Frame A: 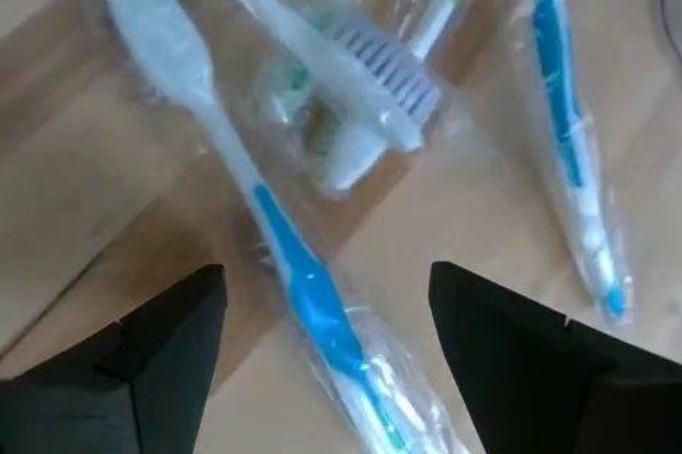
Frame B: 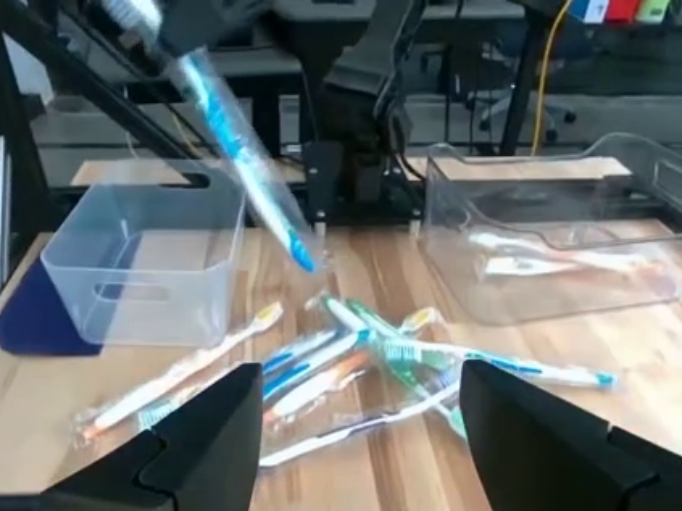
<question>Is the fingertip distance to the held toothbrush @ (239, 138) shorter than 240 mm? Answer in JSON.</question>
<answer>{"estimate": true}</answer>
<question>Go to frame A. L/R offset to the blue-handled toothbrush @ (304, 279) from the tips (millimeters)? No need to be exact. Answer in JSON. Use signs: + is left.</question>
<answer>{"left_mm": 8}</answer>
